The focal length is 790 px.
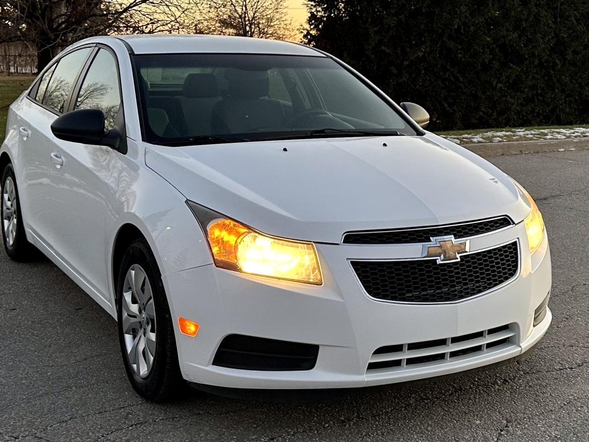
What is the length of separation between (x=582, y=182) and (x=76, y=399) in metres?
7.44

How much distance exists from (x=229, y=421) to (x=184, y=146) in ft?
4.29

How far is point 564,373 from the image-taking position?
3780 mm

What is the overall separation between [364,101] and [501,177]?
3.99 feet

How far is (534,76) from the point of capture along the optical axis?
18760 mm

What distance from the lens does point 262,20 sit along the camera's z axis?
39.9 meters

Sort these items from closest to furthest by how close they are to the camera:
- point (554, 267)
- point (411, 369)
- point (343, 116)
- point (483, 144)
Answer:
point (411, 369)
point (343, 116)
point (554, 267)
point (483, 144)

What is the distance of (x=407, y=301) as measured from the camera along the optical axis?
297cm

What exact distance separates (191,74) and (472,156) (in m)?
1.58

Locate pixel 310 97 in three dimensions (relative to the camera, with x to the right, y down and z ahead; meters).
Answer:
(0.09, -0.71, 4.57)

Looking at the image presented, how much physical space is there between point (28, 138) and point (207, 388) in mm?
2838

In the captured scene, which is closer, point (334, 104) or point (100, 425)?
point (100, 425)

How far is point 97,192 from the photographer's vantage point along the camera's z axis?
3892mm

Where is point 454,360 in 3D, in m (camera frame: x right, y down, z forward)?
(0.63, 0.55, 3.11)

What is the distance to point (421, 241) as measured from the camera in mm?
3026

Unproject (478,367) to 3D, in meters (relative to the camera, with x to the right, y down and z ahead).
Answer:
(0.74, 0.59, 3.17)

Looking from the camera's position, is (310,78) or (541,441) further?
(310,78)

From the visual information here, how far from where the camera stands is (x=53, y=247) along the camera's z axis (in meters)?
4.77

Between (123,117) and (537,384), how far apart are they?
2385mm

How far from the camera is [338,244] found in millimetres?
2956

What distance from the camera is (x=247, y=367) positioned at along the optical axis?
302cm

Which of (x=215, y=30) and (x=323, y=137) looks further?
(x=215, y=30)

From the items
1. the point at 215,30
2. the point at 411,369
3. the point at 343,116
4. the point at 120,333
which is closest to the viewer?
the point at 411,369
